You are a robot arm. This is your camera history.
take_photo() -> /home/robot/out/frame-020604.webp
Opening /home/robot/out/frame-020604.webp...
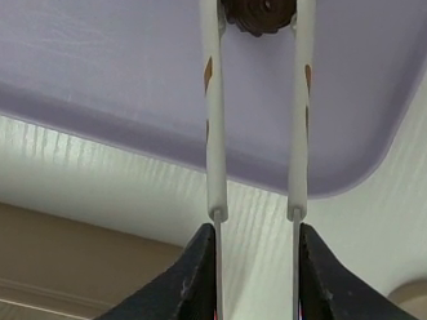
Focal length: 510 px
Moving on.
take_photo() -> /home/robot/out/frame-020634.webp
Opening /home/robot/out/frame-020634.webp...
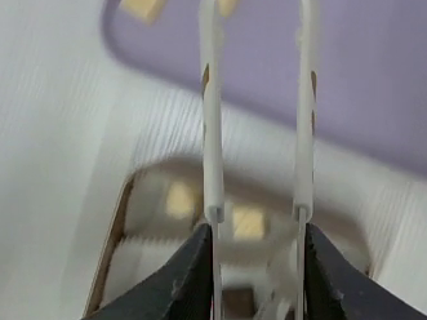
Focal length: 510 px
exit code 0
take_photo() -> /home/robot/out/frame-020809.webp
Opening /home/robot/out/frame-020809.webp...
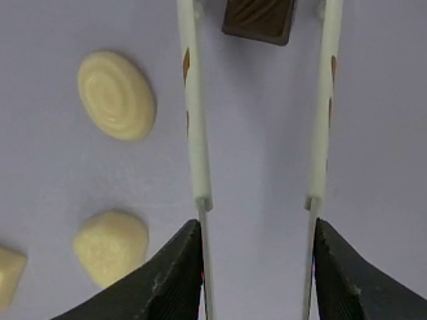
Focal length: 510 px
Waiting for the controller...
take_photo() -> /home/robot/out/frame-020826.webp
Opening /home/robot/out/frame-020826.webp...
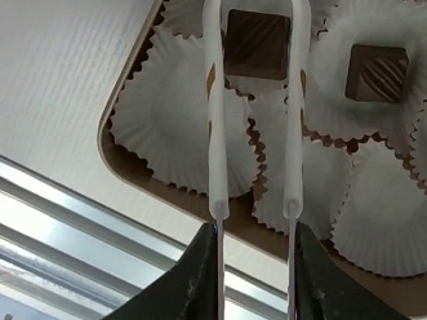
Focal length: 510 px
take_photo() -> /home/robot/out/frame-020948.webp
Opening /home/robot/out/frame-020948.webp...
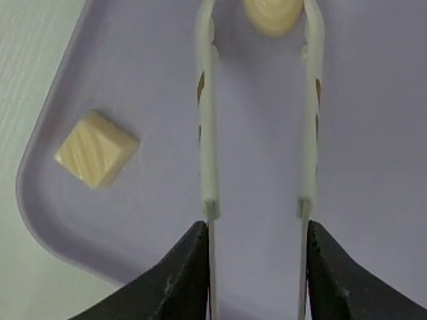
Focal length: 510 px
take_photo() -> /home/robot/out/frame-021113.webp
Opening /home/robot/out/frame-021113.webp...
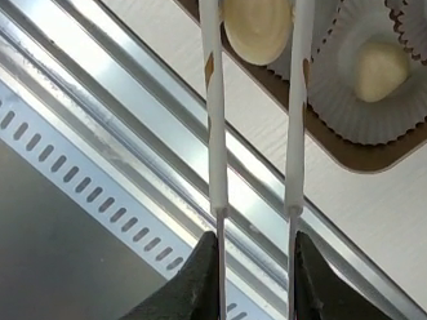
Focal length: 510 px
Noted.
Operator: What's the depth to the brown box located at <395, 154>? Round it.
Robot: about 24 centimetres
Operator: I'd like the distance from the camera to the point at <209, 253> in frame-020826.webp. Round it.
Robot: about 12 centimetres
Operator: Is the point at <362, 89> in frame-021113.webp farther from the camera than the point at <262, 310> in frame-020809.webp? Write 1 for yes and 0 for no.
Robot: 1
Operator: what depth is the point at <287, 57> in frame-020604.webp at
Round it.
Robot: about 21 centimetres
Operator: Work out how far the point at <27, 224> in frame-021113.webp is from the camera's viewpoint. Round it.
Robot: about 40 centimetres
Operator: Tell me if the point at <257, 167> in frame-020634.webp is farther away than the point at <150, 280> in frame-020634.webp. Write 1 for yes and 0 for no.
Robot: 1
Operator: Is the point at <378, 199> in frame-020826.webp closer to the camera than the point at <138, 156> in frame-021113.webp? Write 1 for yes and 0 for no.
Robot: 1
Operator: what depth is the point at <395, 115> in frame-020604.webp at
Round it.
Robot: about 21 centimetres
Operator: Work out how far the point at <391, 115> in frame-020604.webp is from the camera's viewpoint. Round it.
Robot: about 22 centimetres
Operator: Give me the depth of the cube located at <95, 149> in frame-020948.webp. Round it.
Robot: about 22 centimetres
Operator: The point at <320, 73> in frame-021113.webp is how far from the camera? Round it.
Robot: about 26 centimetres
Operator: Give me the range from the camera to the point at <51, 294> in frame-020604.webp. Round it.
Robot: about 21 centimetres
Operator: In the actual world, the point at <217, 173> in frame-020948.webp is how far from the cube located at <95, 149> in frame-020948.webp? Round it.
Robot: about 5 centimetres
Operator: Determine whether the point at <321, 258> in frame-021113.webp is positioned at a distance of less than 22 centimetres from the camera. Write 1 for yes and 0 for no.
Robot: 1
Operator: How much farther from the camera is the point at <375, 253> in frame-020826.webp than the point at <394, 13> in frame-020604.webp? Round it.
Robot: 6 centimetres
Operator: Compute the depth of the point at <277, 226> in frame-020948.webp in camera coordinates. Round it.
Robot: about 24 centimetres
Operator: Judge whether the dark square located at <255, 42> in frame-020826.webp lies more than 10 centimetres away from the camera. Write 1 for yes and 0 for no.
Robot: 1
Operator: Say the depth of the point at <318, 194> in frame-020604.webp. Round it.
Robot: about 23 centimetres
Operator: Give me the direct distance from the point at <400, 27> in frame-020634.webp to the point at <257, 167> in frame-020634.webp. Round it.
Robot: about 15 centimetres
